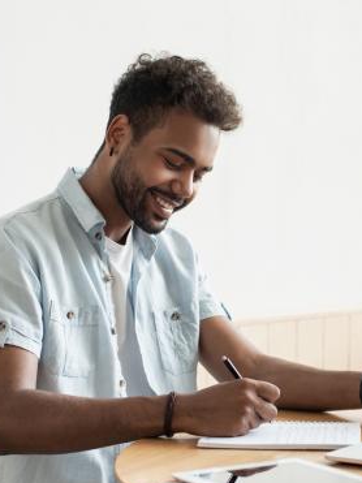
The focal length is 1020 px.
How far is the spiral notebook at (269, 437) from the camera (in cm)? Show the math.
Edges: (199, 438), (361, 440)
Actual size ≈ 24.3 cm
Apparent size = √((361 - 199)² + (440 - 438)²) = 162 px
Distance from the camera = focal length × actual size / apparent size = 1020 × 24.3 / 162 = 153.0 cm
